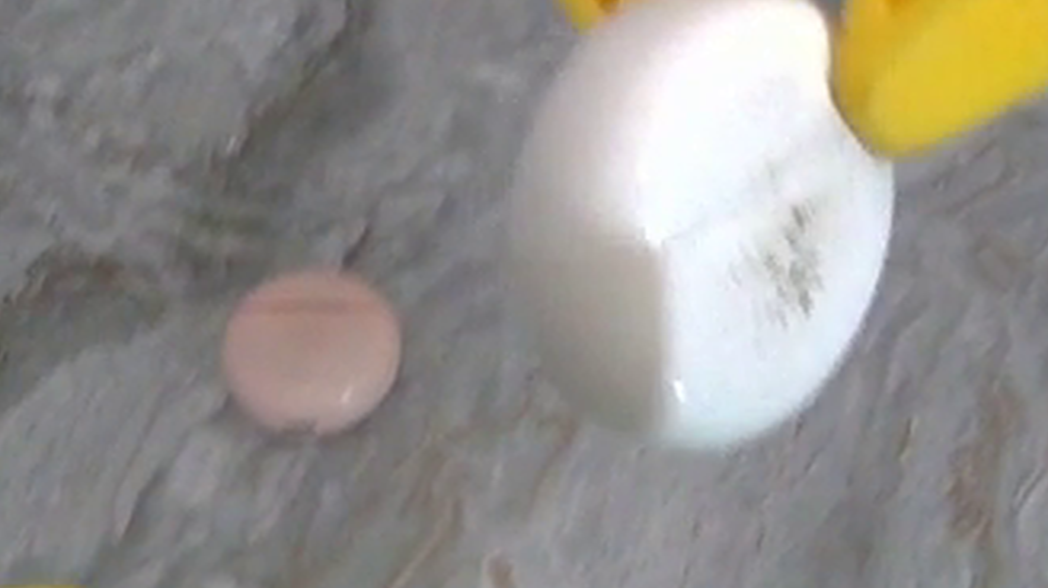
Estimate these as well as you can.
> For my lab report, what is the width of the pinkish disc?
around 1.9 inches
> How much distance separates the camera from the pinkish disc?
around 13.3 inches
